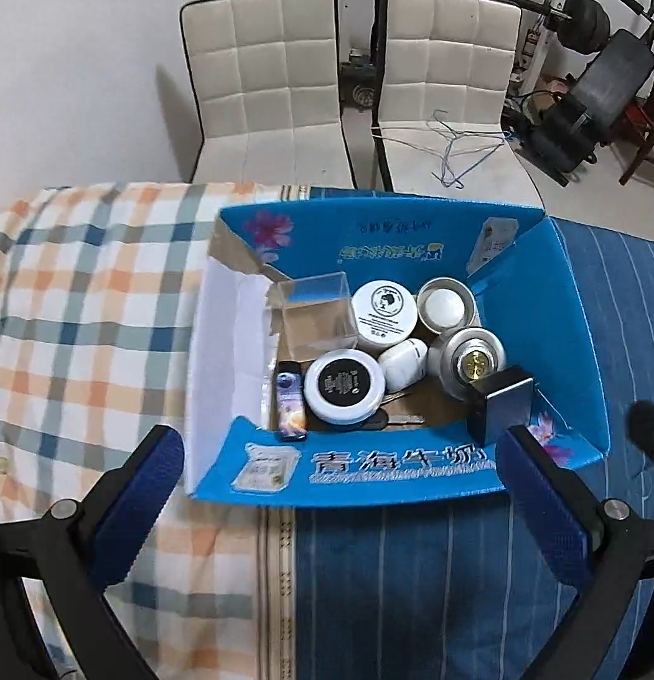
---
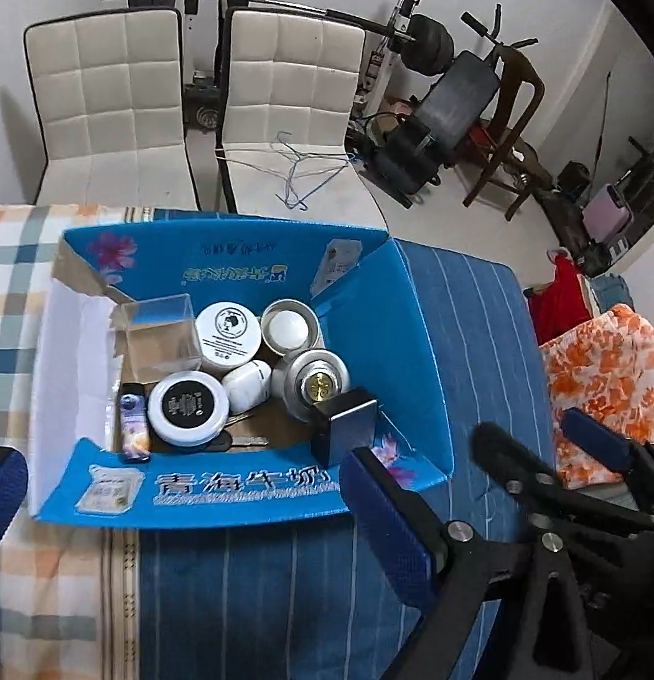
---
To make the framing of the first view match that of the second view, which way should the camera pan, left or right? right
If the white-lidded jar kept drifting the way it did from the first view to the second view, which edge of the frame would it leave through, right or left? left
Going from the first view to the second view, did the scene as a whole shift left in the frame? yes
